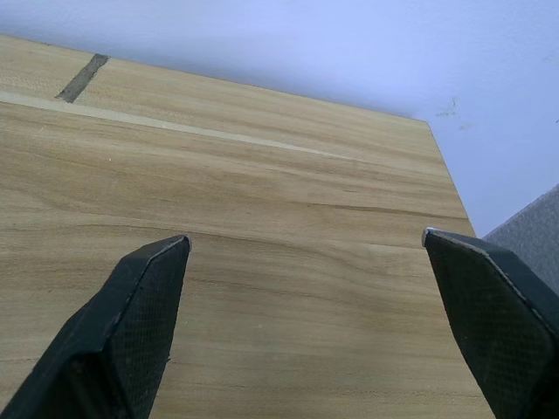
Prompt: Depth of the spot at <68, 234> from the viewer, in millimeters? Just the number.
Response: 131

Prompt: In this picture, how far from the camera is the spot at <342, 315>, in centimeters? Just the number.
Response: 13.8

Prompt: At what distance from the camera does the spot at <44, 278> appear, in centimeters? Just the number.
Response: 11.8

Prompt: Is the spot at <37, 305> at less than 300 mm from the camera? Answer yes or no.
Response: Yes

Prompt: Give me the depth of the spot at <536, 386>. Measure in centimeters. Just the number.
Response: 6.0

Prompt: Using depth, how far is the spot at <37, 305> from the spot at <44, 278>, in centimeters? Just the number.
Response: 1.0

